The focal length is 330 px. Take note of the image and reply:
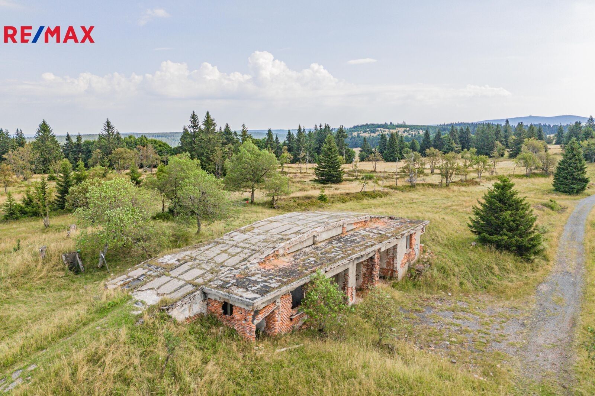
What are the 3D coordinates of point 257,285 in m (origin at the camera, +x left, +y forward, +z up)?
(1.30, 10.69, -2.88)

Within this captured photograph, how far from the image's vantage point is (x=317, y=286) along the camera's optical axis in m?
10.7

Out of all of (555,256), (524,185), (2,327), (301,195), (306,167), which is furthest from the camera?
(306,167)

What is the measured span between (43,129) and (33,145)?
391cm

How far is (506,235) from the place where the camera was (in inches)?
822

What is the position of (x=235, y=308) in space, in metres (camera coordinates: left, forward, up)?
(1.89, 10.03, -3.39)

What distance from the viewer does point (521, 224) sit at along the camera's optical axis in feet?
68.2

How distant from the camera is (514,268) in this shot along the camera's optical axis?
778 inches

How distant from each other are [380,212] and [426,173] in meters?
29.4

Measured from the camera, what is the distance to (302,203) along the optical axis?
33.2m

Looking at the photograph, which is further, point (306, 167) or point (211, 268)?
point (306, 167)

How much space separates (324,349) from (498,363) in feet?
19.8

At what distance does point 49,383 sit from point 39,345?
2.08 metres

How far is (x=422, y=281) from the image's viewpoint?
717 inches

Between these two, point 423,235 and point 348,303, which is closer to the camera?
point 348,303

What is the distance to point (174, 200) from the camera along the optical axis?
22609 millimetres

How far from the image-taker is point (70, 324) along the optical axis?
927cm

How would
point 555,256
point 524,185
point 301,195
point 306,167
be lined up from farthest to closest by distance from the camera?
point 306,167
point 524,185
point 301,195
point 555,256

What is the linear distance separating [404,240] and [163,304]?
512 inches

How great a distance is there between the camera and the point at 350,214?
67.3 ft

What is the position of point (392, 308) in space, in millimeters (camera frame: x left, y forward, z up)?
(-3277, 11203, -3801)

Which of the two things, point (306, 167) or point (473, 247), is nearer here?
point (473, 247)

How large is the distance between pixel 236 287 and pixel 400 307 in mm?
8474
